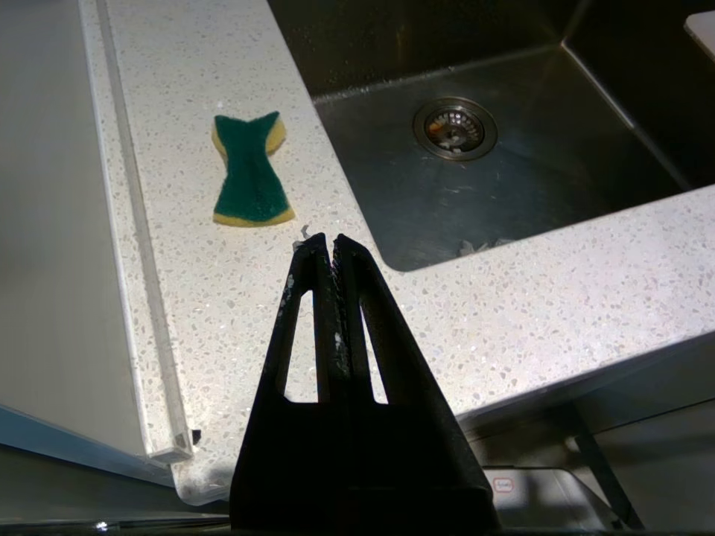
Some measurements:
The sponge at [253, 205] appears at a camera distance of 32 cm.
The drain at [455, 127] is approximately 11 cm in width.
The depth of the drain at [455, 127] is 67 cm.
